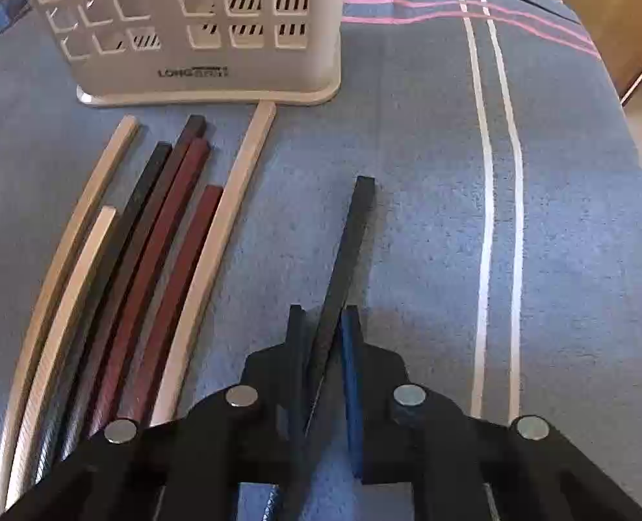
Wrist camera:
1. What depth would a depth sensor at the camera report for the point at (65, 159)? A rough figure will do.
15 centimeters.
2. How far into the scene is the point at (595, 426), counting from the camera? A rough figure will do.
I'd estimate 11 centimeters.
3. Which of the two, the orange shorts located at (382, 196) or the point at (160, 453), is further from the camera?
I can't tell, because I don't see any orange shorts.
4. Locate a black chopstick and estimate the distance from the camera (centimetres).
(351, 238), 14 centimeters
